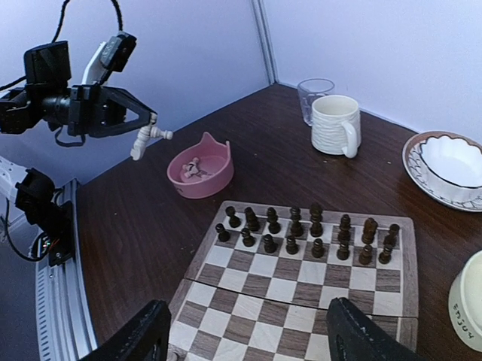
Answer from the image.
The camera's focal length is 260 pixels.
[request] Determine the axial distance between the fingertips and the pink bowl seen at (196, 183). Give it in mm. Number only.
[reply] 333
[request] How far does the pawn seen at (317, 250) sit from the gripper fingertips? Give it in mm. Number only.
[reply] 216
[request] Could you estimate how far the board seen at (246, 304) is from the camera? Give it in mm. Number only.
[reply] 268
[request] Is the pink bowl seen at (196, 183) found on the right side of the jaws from the camera's view? Yes or no?
[reply] no
